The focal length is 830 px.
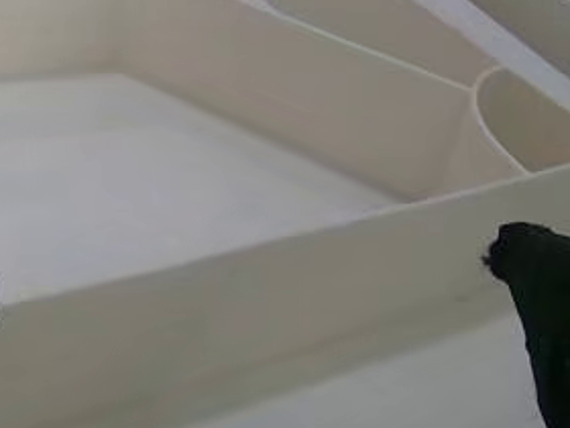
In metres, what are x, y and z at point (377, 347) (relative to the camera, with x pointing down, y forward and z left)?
(0.026, 0.169, -0.018)

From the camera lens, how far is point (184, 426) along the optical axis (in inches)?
5.73

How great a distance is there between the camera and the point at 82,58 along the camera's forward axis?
221mm

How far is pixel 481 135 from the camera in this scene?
0.193m

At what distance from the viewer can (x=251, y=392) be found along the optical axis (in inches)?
6.09

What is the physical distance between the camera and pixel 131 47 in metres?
0.223

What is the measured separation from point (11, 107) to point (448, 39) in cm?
11.8

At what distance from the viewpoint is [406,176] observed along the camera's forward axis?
0.684 feet

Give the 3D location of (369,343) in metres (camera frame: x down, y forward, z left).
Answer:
(0.026, 0.169, -0.016)

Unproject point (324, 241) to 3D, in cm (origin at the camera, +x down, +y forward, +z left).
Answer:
(0.5, 15.0, -0.7)

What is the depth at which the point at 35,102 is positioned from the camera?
0.208 meters

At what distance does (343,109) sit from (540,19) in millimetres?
80

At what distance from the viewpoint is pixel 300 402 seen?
15.5cm

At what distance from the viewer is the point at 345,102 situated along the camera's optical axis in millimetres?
209

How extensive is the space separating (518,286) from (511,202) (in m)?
0.069

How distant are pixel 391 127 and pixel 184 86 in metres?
0.058

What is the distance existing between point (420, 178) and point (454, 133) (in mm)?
14

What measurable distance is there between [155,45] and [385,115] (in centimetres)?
6.5
